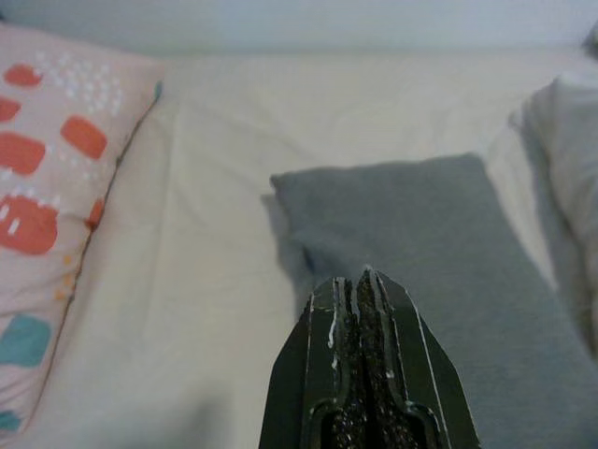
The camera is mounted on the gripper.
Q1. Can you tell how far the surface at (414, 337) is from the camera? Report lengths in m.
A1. 0.077 m

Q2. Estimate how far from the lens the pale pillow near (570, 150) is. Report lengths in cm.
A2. 52.3 cm

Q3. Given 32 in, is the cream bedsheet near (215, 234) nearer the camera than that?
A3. yes

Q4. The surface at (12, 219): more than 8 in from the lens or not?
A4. yes

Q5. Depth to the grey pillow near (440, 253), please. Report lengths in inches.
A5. 14.1 in

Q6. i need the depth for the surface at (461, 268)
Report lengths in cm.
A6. 34.8 cm

